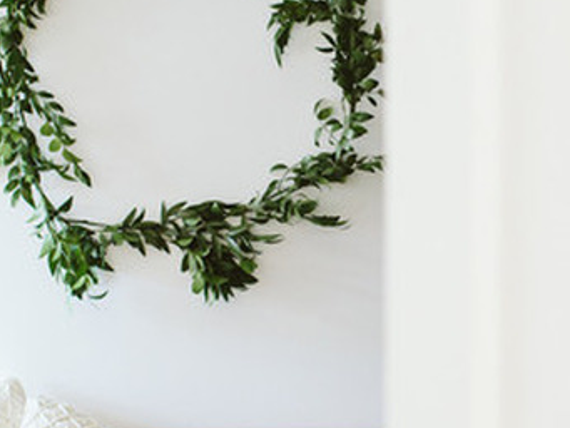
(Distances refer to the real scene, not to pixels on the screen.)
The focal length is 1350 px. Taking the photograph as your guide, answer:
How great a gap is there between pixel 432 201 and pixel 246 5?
1.97 m

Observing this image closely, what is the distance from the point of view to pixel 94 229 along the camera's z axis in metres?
3.22

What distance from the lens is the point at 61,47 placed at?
3258mm

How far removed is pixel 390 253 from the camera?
1.35m

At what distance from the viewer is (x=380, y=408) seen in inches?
127

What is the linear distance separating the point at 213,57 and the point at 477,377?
6.58 feet

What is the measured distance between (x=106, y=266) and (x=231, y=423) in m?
0.48

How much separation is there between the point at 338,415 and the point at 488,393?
6.31ft

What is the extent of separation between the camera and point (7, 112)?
322 cm

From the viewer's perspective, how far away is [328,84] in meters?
3.20

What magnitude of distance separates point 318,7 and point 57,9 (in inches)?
24.6

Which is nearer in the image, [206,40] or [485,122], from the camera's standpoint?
[485,122]

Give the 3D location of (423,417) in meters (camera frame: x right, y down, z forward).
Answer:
(0.14, 0.20, 1.34)

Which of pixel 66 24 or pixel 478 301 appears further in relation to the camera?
pixel 66 24

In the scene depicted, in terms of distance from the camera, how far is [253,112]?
3.23 m

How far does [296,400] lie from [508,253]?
6.41 feet

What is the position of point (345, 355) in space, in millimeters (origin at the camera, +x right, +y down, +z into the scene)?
(144, 338, 3235)

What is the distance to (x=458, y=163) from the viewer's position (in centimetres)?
134

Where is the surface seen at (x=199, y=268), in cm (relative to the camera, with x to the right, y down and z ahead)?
(-20, 13, 316)

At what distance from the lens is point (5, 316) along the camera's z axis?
329 centimetres

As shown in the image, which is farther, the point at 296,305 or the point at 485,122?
the point at 296,305
